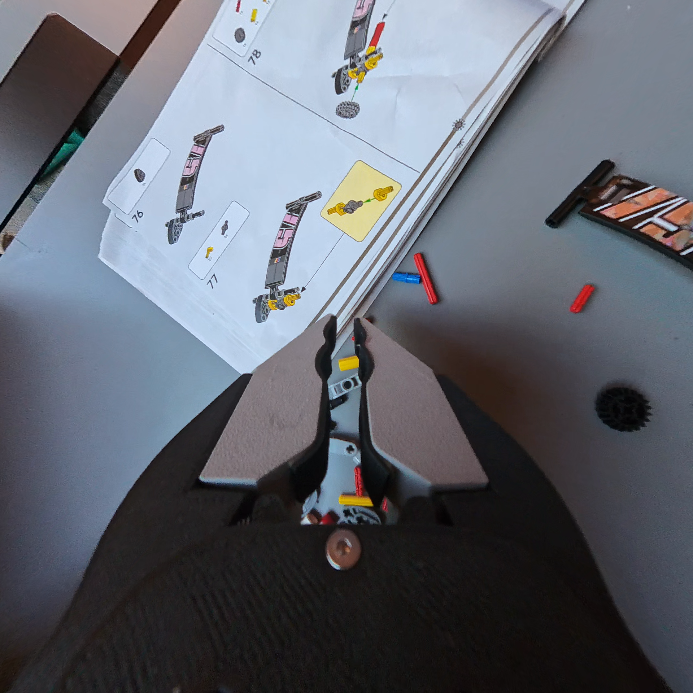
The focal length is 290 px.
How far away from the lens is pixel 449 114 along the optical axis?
0.154 m

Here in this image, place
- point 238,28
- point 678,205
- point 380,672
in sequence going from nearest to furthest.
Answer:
point 380,672 → point 678,205 → point 238,28

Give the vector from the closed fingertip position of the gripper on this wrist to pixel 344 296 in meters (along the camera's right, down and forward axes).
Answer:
(-0.001, -0.014, 0.017)

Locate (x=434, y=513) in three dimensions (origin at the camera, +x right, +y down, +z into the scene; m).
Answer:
(0.018, 0.034, 0.059)

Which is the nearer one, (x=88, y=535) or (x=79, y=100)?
(x=88, y=535)

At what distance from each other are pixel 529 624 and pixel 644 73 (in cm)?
25.7

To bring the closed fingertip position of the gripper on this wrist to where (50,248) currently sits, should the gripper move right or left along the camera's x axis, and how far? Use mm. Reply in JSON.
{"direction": "left", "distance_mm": 229}

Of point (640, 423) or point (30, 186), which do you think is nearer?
point (640, 423)

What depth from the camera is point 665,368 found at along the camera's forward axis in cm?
14.4

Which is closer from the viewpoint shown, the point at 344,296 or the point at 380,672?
the point at 380,672

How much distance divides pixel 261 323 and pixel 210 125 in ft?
0.472

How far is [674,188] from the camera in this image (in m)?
0.150

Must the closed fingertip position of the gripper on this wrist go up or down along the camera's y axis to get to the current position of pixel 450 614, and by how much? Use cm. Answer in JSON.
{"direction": "down", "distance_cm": 5.4}

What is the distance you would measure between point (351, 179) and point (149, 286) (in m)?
0.155

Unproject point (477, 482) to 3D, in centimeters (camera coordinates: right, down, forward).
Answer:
(2.9, 3.0, 6.4)

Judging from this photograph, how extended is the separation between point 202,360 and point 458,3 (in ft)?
0.829

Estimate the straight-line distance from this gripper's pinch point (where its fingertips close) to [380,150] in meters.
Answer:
0.100

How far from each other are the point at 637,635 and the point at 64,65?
1.742 ft

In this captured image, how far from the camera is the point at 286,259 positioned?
181mm

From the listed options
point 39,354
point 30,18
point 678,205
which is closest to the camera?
point 678,205

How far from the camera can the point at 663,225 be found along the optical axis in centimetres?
13.3

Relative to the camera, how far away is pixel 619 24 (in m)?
0.161

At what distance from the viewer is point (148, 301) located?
8.05 inches

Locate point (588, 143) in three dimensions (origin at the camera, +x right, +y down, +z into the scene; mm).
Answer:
(132, -111, 159)

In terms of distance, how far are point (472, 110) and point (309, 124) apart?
0.094 m

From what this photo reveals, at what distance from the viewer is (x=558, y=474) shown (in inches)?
5.89

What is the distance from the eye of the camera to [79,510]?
200 mm
